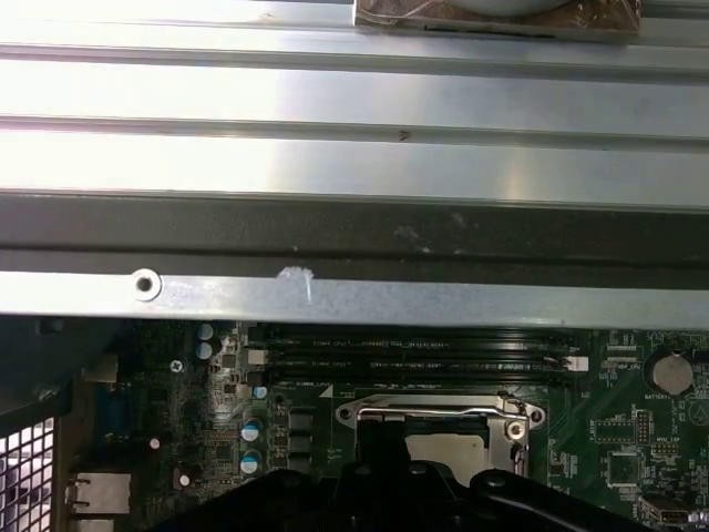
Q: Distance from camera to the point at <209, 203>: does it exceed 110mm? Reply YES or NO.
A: NO
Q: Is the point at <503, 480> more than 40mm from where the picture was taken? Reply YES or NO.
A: YES
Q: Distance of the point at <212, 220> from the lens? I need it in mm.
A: 66mm
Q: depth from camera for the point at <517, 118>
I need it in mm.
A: 247mm
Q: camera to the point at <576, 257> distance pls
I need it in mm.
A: 67mm
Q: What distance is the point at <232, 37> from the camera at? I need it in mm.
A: 243mm
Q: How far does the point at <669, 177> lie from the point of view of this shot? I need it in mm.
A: 245mm
